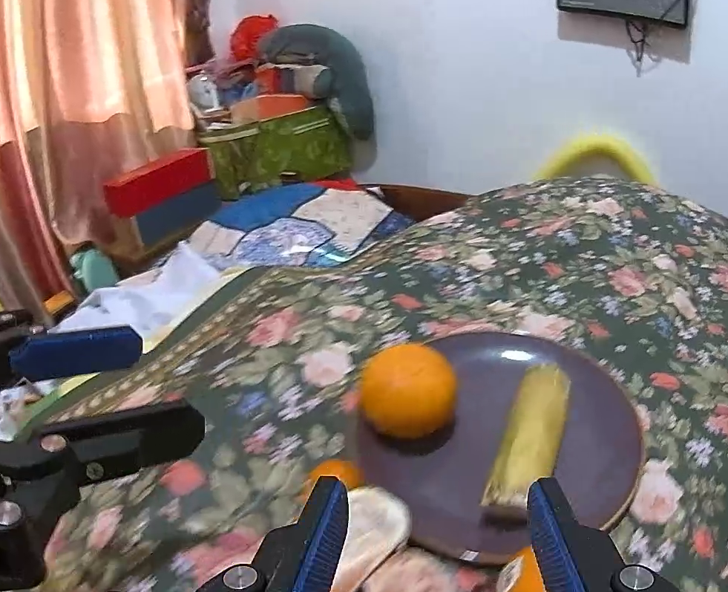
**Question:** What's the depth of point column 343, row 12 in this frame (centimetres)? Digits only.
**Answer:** 159.7

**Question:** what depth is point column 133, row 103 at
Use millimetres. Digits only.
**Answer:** 1540

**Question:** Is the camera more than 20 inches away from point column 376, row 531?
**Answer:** No.

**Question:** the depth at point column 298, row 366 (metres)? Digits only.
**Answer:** 0.360

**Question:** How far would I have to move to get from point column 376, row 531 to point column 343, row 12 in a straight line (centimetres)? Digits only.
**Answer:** 187.7

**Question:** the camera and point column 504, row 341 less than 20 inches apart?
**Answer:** Yes.

